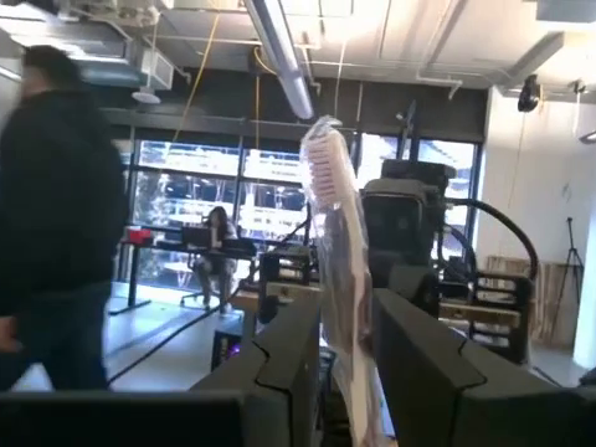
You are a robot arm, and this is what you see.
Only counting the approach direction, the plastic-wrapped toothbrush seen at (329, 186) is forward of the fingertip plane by 60 mm.
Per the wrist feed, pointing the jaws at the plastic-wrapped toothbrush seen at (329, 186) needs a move up.
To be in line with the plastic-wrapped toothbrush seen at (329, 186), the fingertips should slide 3 mm left.
